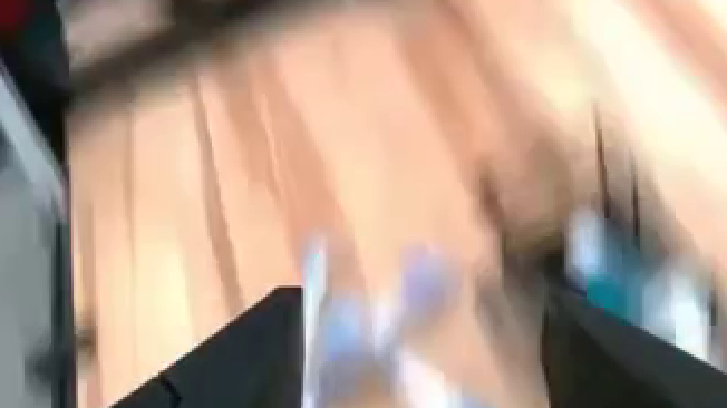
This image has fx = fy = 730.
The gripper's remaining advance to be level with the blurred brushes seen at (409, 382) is 0.281m.
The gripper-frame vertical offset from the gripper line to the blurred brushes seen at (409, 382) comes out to 0.210m down.
